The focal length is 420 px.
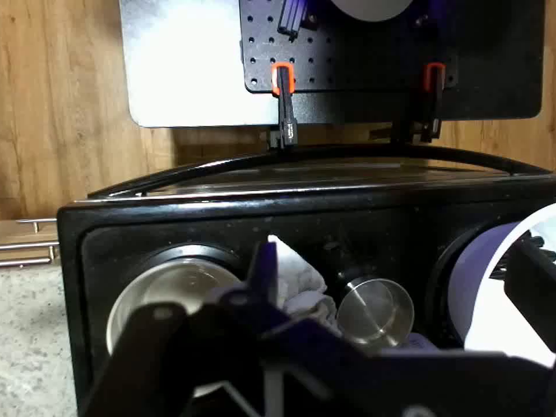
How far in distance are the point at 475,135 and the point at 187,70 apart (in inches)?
53.52

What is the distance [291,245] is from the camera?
555mm

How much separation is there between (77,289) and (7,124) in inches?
42.38

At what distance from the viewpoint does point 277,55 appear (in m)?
0.551

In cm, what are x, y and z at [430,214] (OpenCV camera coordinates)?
(21.5, 0.9, 58.5)

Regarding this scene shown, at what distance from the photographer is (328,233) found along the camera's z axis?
0.561 meters

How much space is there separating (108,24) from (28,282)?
3.475 ft

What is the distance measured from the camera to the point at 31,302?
55.2cm

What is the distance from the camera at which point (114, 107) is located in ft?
4.541

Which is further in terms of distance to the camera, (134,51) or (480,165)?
(480,165)

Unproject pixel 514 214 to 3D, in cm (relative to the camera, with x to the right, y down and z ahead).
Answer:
(35.4, 0.9, 61.3)

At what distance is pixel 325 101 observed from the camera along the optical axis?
573mm

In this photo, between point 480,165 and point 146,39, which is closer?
point 146,39

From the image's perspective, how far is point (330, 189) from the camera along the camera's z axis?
561 millimetres

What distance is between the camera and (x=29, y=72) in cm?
133.8

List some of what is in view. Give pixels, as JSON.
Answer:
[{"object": "clear glass", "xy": [376, 313]}]

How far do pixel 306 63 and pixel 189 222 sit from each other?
25.4 cm
